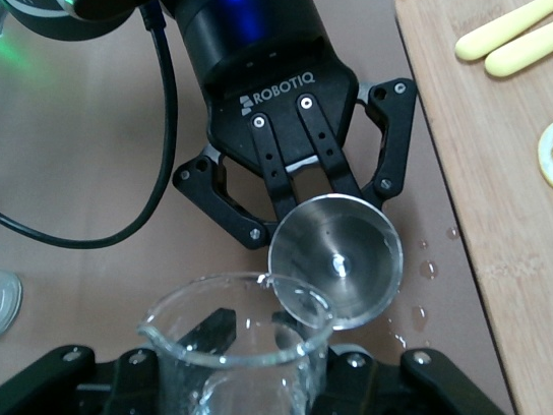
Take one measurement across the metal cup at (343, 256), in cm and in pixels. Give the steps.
Physical size ≈ 5.6 cm
Edges: (291, 211), (392, 300)
Apparent size = √((392 − 291)² + (300 − 211)²) = 135 px
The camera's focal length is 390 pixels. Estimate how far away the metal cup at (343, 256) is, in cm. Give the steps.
Distance = focal length × physical size ÷ apparent size = 390 × 5.6 ÷ 135 = 16.2 cm
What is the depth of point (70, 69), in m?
0.545
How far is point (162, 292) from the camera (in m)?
0.345
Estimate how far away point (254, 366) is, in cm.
9.8
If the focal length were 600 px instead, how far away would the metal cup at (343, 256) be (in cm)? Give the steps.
Distance = focal length × physical size ÷ apparent size = 600 × 5.6 ÷ 135 = 24.9 cm
